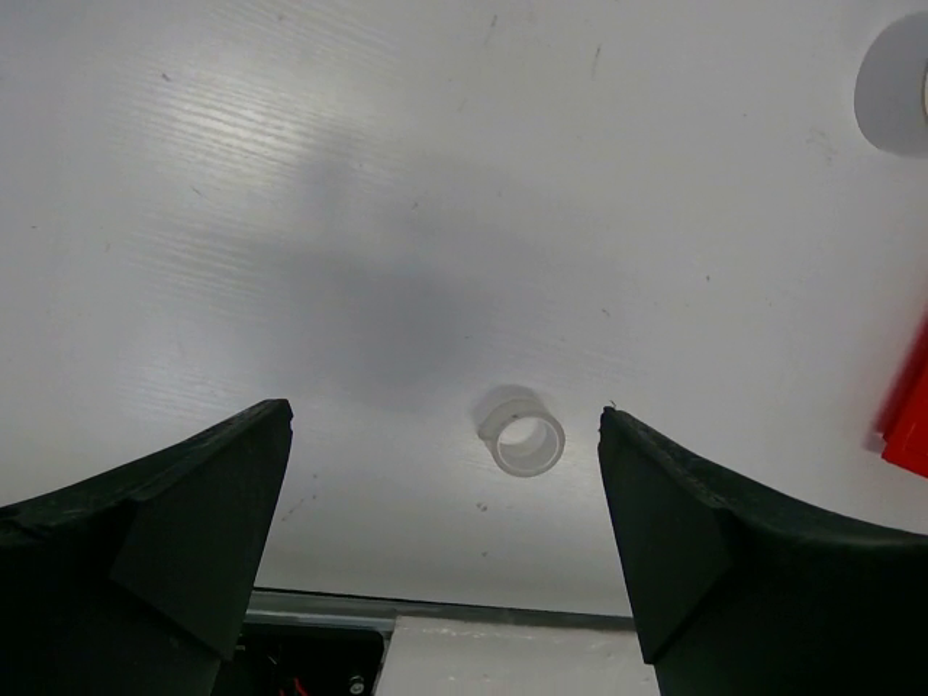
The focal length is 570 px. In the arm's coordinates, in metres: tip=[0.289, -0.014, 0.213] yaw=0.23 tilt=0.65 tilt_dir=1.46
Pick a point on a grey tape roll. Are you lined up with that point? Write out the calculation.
Grey tape roll: pixel (891, 80)
Where the gripper would land, going straight down: (372, 291)
Error right in the image ≈ 0.320 m
Error up in the image ≈ 0.125 m
Image right, in the arm's axes = (cos(yaw), sin(yaw)) = (cos(0.23), sin(0.23)) = (0.974, 0.228)
Image up, in the arm's axes = (-sin(yaw), cos(yaw)) = (-0.228, 0.974)
Move = error right × image right + error up × image up = 0.320 × (0.974, 0.228) + 0.125 × (-0.228, 0.974) = (0.283, 0.195) m
Goal = tip + move = (0.289, -0.014) + (0.283, 0.195) = (0.572, 0.181) m
Length of the move = √(0.283² + 0.195²) = 0.344 m
Lined up (within 0.02 m)? 0.344 ≥ 0.02, so no
